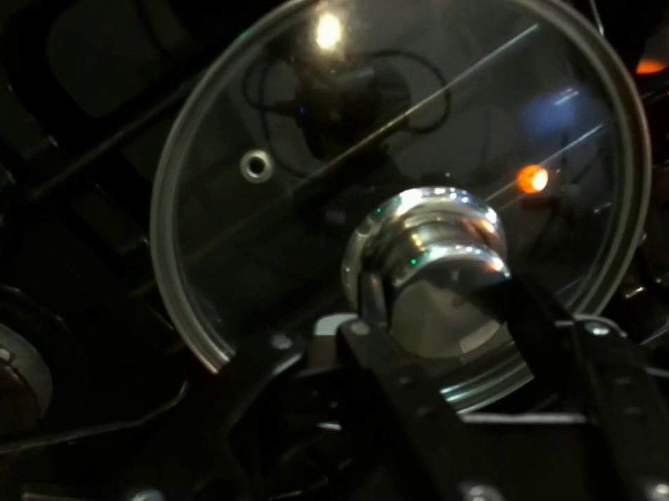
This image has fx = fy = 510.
**Estimate depth: pixel (366,46). [cm]**
Approximately 17.2 cm.

**Estimate depth: the lid at (383,163). [cm]**
Approximately 19.4 cm.

**Estimate depth: pixel (127,479). [cm]**
Approximately 8.1 cm.

**Estimate depth: pixel (576,129). [cm]**
Approximately 19.5 cm.

**Estimate depth: pixel (621,84). [cm]**
Approximately 18.0 cm.

**Estimate depth: pixel (143,82). [cm]**
Approximately 23.6 cm.

